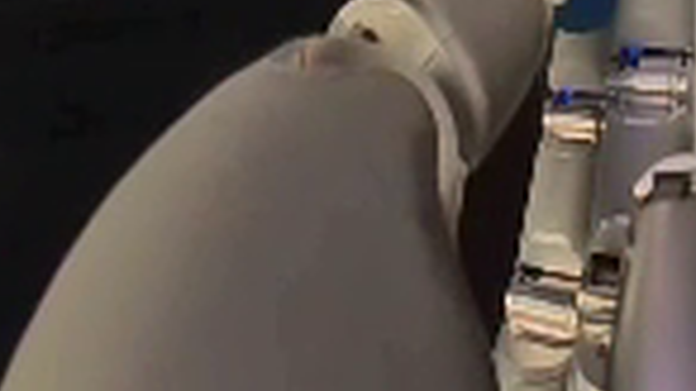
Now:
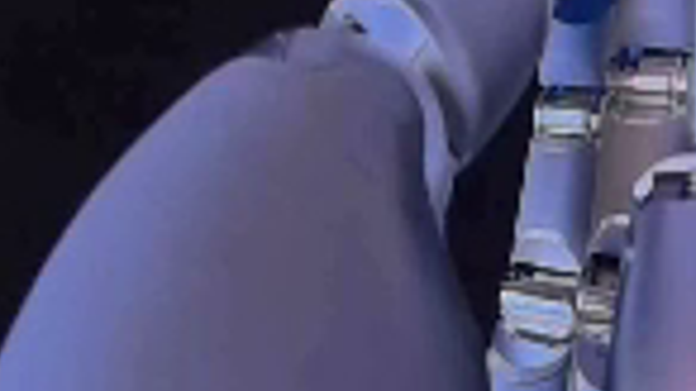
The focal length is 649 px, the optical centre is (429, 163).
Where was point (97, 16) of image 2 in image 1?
[75, 173]
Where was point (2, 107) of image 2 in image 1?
out of view
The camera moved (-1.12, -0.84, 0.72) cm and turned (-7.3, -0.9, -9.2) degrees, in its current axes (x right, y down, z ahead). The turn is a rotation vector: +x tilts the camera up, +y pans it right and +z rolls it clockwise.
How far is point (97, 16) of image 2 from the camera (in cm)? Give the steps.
Match in image 1: (75, 173)
Lens distortion: too large to triangulate
Depth ~ 72.6 cm
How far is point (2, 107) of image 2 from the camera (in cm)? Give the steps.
Match in image 1: out of view, so can't triangulate
Depth ~ 69.0 cm
